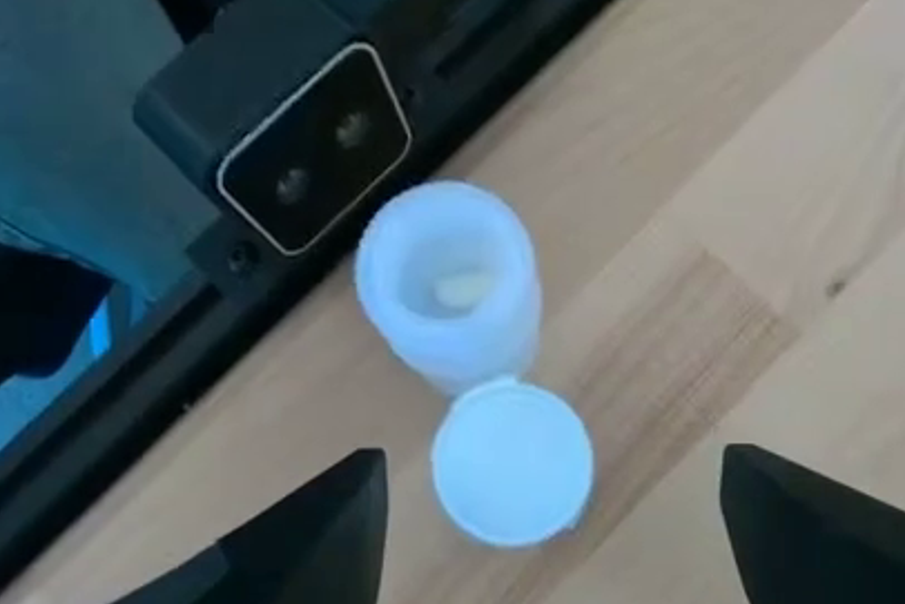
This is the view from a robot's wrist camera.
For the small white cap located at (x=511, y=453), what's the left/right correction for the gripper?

left: 0.3 in

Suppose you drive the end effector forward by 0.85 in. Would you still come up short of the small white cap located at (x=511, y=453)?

nope

